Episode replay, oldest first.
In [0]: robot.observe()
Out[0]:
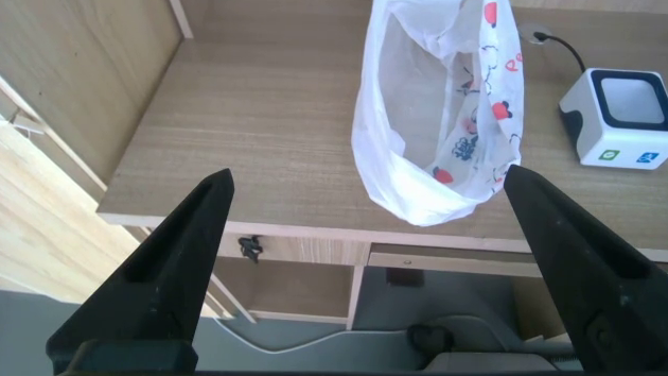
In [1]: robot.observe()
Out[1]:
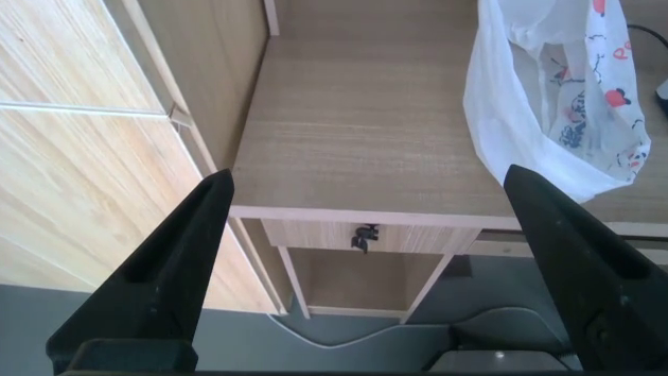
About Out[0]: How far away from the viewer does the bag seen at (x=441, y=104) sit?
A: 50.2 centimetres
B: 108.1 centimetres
A

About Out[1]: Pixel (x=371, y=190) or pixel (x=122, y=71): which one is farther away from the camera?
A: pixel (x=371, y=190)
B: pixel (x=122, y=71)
A

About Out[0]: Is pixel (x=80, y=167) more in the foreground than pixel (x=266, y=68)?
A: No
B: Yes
B

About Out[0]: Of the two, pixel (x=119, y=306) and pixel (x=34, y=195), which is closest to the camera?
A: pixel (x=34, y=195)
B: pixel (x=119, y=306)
B

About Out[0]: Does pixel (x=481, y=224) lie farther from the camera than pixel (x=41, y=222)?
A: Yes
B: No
B

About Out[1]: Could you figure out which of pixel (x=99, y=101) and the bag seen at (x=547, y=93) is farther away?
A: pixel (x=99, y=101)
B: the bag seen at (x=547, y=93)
B

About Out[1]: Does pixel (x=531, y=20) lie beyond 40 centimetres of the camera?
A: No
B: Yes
B

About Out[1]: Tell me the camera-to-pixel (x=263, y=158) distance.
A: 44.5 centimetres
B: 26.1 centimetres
A

